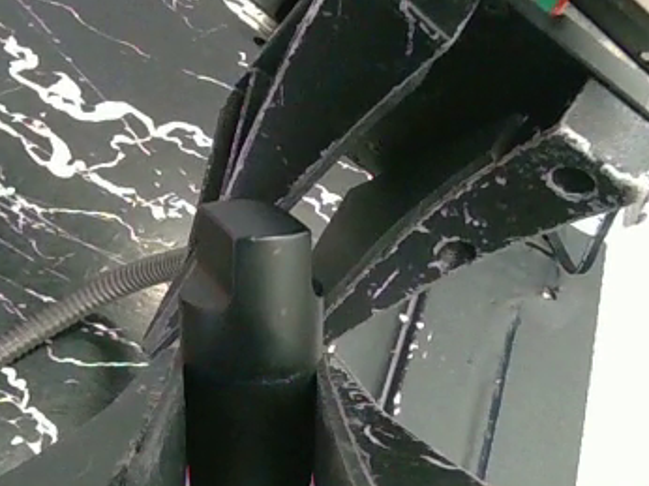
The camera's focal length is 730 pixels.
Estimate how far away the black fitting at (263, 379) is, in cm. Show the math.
True size ≈ 2.2 cm
Endpoints: (184, 379), (316, 379)
Size in pixels = 316 − 184 = 132 px
Distance from the camera = focal length × true size / size in pixels = 730 × 2.2 / 132 = 12.2 cm
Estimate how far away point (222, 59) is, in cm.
46.8
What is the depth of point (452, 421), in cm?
41.0
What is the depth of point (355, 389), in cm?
12.4
